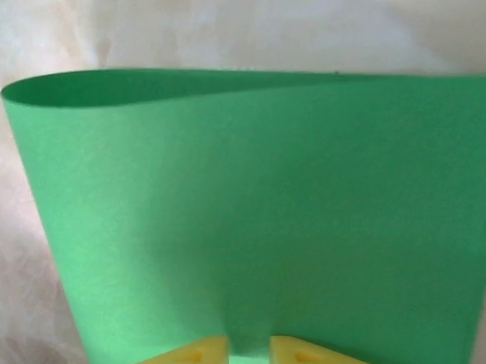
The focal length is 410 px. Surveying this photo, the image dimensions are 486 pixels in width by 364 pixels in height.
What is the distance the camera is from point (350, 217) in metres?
0.07

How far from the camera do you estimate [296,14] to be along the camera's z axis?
7.0 centimetres

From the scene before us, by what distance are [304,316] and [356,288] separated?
0.01m

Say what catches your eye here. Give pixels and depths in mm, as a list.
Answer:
- paper [269, 216]: 76 mm

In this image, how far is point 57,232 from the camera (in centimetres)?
11.0

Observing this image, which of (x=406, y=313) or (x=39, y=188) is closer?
(x=406, y=313)

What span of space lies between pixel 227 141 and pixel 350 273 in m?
0.03

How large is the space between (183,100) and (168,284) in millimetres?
43

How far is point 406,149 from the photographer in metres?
0.06

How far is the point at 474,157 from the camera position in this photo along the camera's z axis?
0.06m

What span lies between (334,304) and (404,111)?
0.124 ft

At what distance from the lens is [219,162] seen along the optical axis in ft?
0.26

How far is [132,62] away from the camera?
0.09 m

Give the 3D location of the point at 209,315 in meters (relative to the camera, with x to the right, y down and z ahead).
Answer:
(-0.008, 0.030, 0.091)

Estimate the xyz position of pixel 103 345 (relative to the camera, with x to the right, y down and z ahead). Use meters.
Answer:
(-0.041, 0.048, 0.118)

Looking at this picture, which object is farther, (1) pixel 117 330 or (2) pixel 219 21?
(1) pixel 117 330

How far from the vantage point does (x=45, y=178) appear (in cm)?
10.3
